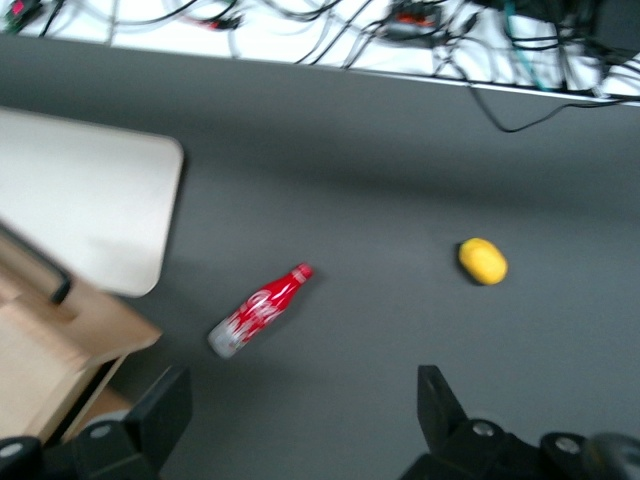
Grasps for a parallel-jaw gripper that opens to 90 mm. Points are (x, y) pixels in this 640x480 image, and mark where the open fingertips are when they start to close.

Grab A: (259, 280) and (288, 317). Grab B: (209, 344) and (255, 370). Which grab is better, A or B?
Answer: A

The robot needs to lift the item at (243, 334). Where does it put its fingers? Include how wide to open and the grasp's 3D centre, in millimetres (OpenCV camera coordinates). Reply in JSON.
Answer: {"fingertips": [[250, 290], [278, 323]], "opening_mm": 71, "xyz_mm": [-99, 109, 633]}

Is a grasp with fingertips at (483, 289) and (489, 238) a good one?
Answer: Yes

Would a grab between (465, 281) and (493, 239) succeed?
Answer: Yes

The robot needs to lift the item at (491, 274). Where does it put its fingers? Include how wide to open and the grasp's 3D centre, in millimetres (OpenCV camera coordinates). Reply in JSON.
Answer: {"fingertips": [[461, 278], [498, 244]], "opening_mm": 84, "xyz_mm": [257, 34, 636]}

